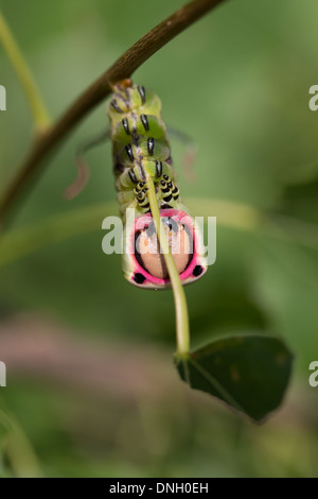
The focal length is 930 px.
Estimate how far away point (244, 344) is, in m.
0.131
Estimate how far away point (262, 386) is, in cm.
12.9
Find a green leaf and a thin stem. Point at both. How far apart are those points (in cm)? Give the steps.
Green leaf: pixel (241, 372), depth ≈ 13.0 cm
Thin stem: pixel (173, 276), depth ≈ 11.7 cm
Offset across the image ≈ 1.7 cm
Depth offset = 13.0 - 11.7 = 1.3 cm
Distance = √(offset across the image² + depth offset²) = √(1.7² + 1.3²) = 2.1 cm
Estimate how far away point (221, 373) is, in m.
0.128
